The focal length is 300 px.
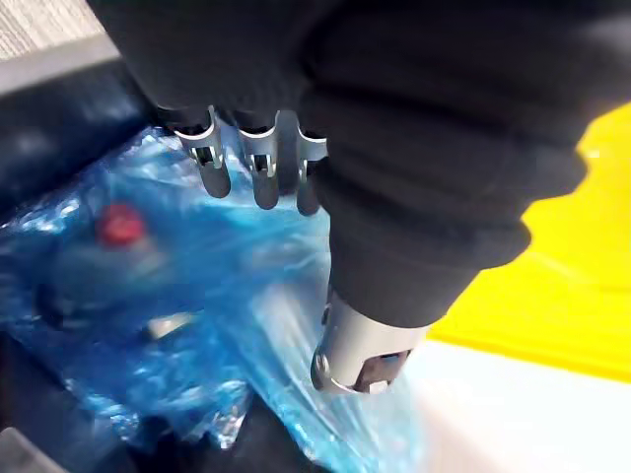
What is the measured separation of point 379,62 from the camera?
0.049m

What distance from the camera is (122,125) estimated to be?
15.0 cm

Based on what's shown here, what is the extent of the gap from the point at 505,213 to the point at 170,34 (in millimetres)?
102

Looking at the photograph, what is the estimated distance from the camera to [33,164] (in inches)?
5.13

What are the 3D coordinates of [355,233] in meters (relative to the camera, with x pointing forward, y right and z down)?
(0.077, 0.008, -0.003)

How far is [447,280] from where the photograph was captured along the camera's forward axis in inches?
3.03

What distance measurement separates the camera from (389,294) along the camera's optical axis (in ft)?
0.291

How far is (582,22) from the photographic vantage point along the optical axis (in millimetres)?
41

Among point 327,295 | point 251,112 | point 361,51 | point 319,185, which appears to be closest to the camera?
point 361,51

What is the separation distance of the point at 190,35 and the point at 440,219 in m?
0.080

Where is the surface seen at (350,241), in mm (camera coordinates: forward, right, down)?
(85, 8, -1)

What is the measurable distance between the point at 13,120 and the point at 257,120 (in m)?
0.124

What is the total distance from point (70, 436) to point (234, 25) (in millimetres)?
187

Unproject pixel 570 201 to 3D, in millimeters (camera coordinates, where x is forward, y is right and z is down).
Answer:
(216, 179, -32)

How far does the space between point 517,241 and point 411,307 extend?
0.032 m

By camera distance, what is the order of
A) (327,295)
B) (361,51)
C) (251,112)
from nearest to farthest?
(361,51) → (251,112) → (327,295)

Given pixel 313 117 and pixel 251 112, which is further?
pixel 251 112

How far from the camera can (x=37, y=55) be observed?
0.137 metres

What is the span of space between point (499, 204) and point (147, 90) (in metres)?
0.132

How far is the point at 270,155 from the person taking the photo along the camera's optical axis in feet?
0.553

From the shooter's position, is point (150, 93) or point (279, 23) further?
point (150, 93)

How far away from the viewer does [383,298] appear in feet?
0.299
